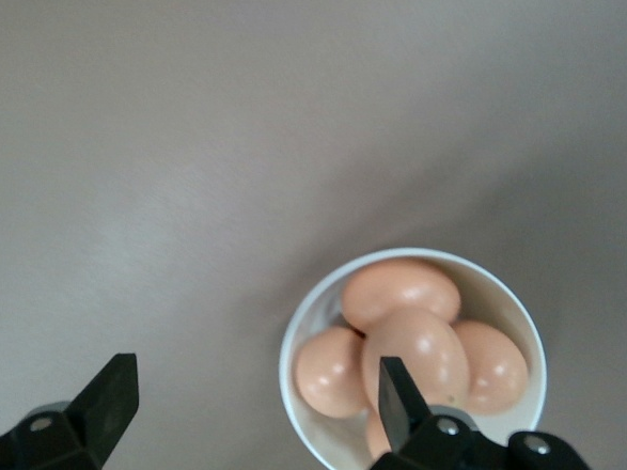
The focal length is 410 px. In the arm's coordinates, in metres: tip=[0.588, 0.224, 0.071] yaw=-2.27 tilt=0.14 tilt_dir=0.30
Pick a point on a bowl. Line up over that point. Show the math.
Bowl: pixel (502, 314)
Spot straight below the gripper: (285, 313)
Gap right in the picture: about 0.109 m
Gap up in the picture: about 0.009 m
Picture right, in the arm's axes = (cos(yaw), sin(yaw)) = (cos(-2.27), sin(-2.27)) = (-0.644, -0.765)
Picture up, in the arm's axes = (-sin(yaw), cos(yaw)) = (0.765, -0.644)
Move = gap right * picture right + gap up * picture up = 0.109 * (-0.644, -0.765) + 0.009 * (0.765, -0.644) = (-0.063, -0.089) m
Target = tip + move = (0.588, 0.224) + (-0.063, -0.089) = (0.525, 0.135) m
Length of the move = sqrt((-0.063)^2 + (-0.089)^2) = 0.109 m
Already lined up (within 0.02 m)? 0.109 >= 0.02, so no
